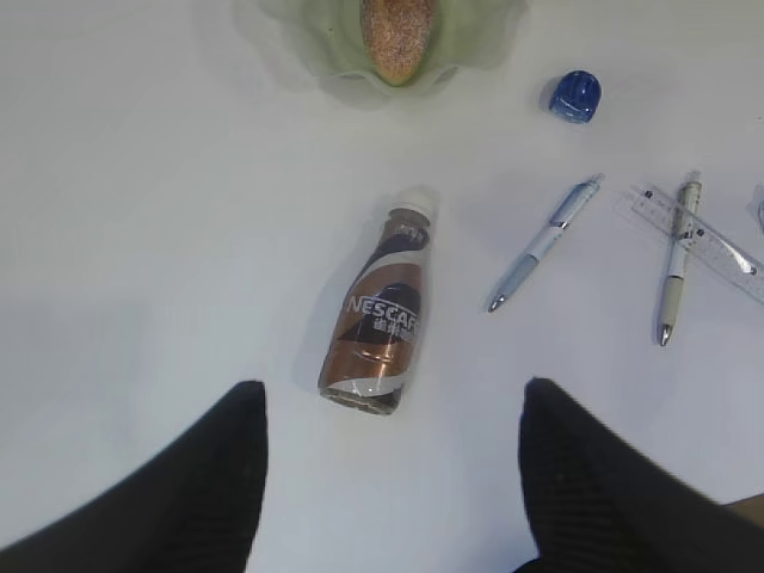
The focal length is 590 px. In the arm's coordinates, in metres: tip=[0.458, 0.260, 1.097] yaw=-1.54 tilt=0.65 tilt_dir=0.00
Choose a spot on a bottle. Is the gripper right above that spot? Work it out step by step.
Bottle: at (370, 357)
Where the gripper would land: (378, 432)
Gap right in the picture ≈ -0.006 m
Gap up in the picture ≈ 0.046 m
Picture right, in the arm's axes = (cos(yaw), sin(yaw)) = (cos(-1.54), sin(-1.54)) = (0.031, -1.000)
Picture up, in the arm's axes = (-sin(yaw), cos(yaw)) = (1.000, 0.031)
Move = gap right × picture right + gap up × picture up = -0.006 × (0.031, -1.000) + 0.046 × (1.000, 0.031) = (0.046, 0.007) m
Target = tip + move = (0.458, 0.260) + (0.046, 0.007) = (0.504, 0.267) m
Distance to move = √(0.046² + 0.007²) = 0.047 m
Lined up (within 0.02 m)? 0.047 ≥ 0.02, so no
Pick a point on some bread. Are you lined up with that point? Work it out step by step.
Bread: at (396, 26)
Where the gripper would land: (378, 432)
Gap right in the picture ≈ 0.011 m
Gap up in the picture ≈ 0.304 m
Picture right, in the arm's axes = (cos(yaw), sin(yaw)) = (cos(-1.54), sin(-1.54)) = (0.031, -1.000)
Picture up, in the arm's axes = (-sin(yaw), cos(yaw)) = (1.000, 0.031)
Move = gap right × picture right + gap up × picture up = 0.011 × (0.031, -1.000) + 0.304 × (1.000, 0.031) = (0.304, -0.002) m
Target = tip + move = (0.458, 0.260) + (0.304, -0.002) = (0.762, 0.258) m
Distance to move = √(0.304² + (-0.002)²) = 0.304 m
Lined up (within 0.02 m)? 0.304 ≥ 0.02, so no
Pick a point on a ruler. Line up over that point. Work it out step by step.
Ruler: at (653, 205)
Where the gripper would land: (378, 432)
Gap right in the picture ≈ 0.221 m
Gap up in the picture ≈ 0.178 m
Picture right, in the arm's axes = (cos(yaw), sin(yaw)) = (cos(-1.54), sin(-1.54)) = (0.031, -1.000)
Picture up, in the arm's axes = (-sin(yaw), cos(yaw)) = (1.000, 0.031)
Move = gap right × picture right + gap up × picture up = 0.221 × (0.031, -1.000) + 0.178 × (1.000, 0.031) = (0.185, -0.215) m
Target = tip + move = (0.458, 0.260) + (0.185, -0.215) = (0.643, 0.045) m
Distance to move = √(0.185² + (-0.215)²) = 0.284 m
Already lined up (within 0.02 m)? 0.284 ≥ 0.02, so no
